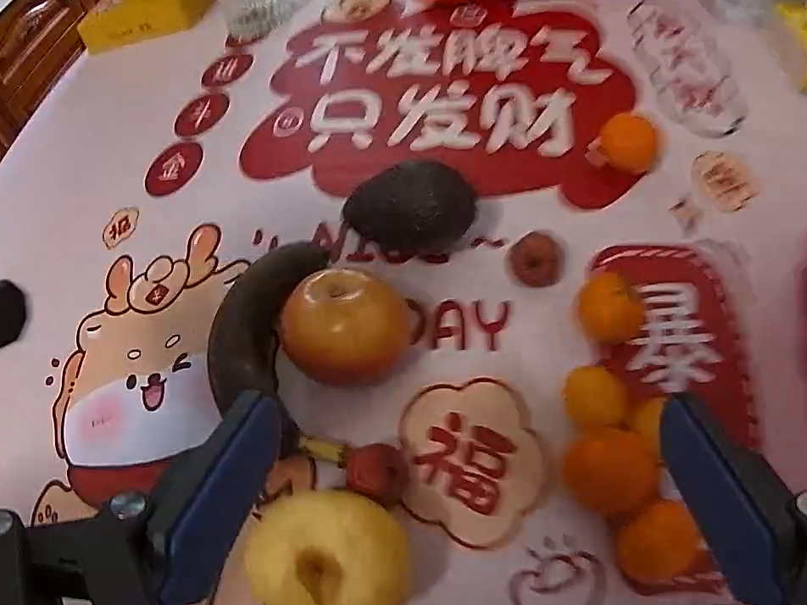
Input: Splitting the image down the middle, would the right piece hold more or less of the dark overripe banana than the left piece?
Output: Less.
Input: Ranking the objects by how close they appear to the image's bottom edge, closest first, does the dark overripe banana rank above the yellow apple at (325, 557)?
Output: No.
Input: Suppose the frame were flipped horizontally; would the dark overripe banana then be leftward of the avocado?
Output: No.
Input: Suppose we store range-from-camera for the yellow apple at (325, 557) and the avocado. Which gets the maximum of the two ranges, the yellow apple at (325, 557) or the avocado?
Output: The avocado.
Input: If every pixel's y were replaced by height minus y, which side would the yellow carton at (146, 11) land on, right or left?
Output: Left.
